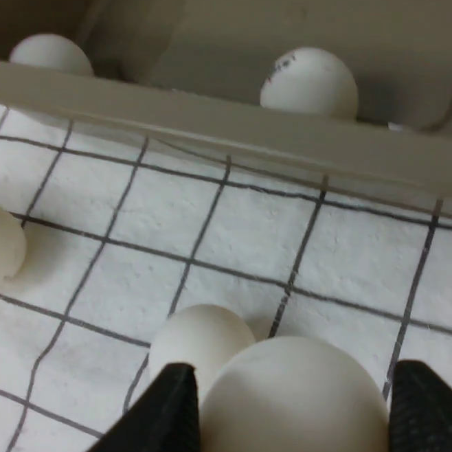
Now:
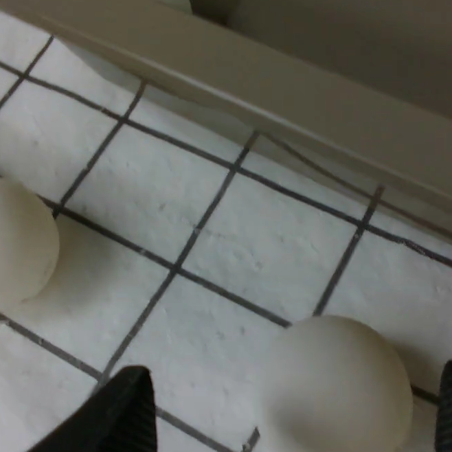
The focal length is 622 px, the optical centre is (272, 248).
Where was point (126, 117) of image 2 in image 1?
[63, 147]
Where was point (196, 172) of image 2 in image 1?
[112, 173]
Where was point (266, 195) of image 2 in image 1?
[159, 177]
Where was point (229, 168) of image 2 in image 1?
[133, 165]
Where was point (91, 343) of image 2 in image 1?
[55, 298]
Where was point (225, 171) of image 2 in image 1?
[131, 168]
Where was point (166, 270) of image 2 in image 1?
[99, 242]
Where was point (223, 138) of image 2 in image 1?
[127, 146]
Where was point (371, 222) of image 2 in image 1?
[229, 179]
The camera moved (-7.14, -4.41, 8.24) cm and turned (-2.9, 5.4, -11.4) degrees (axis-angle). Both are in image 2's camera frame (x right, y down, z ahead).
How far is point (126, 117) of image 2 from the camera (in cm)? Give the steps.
Same point in image 1: (63, 147)
Lens distortion: small
With the camera's turn undone = (63, 147) rotated by (2.9, -5.4, 11.4) degrees = (22, 63)
Shift in x = 22 - 126 = -104 px
Pixels from centre = 22 - 272 = -250 px
Depth = (focal length × move right - pixels from centre × move ahead) / shift = (622 × (-7.14) - (-250) × 8.24) / (-104) = (-4441.08 - (-2060)) / (-104) = -2381.08 / (-104) = 22.9 cm
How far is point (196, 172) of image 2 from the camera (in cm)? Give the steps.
Same point in image 1: (112, 173)
Lens distortion: small
With the camera's turn undone = (112, 173) rotated by (2.9, -5.4, 11.4) degrees = (69, 101)
Shift in x = 69 - 196 = -127 px
Pixels from centre = 69 - 272 = -203 px
Depth = (focal length × move right - pixels from centre × move ahead) / shift = (622 × (-7.14) - (-203) × 8.24) / (-127) = (-4441.08 - (-1672.72)) / (-127) = -2768.36 / (-127) = 21.8 cm
